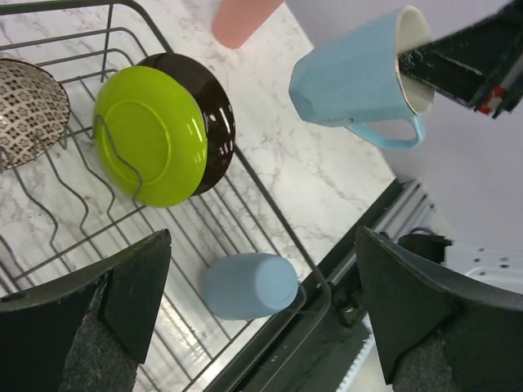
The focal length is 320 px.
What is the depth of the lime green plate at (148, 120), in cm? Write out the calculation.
Real size ~ 14.3 cm
Opposite edges: (150, 68), (150, 205)
Apparent size = 205 - 68 = 137 px
Distance from the camera = focal length * real size / apparent size = 320 * 14.3 / 137 = 33.4 cm
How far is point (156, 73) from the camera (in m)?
0.31
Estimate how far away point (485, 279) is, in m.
0.40
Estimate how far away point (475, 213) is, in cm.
70.4
